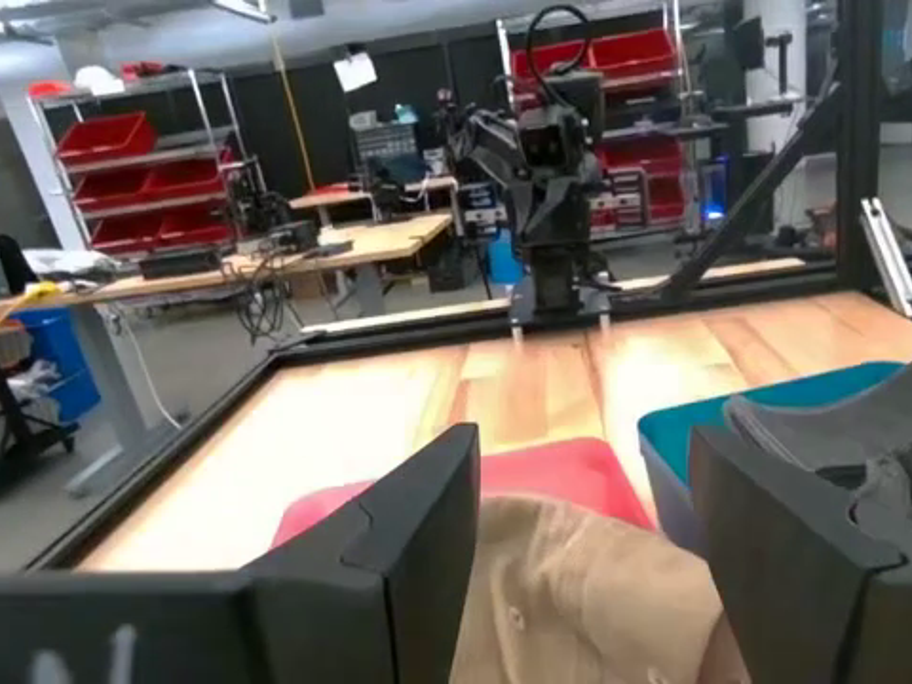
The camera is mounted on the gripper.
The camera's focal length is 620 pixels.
> 150 mm forward along the gripper axis — would that still leave it short of the hat near (x=591, y=608)? (Y/N)
N
> For alignment with the hat near (x=591, y=608), what lateral step should the arm take?
right 10 mm
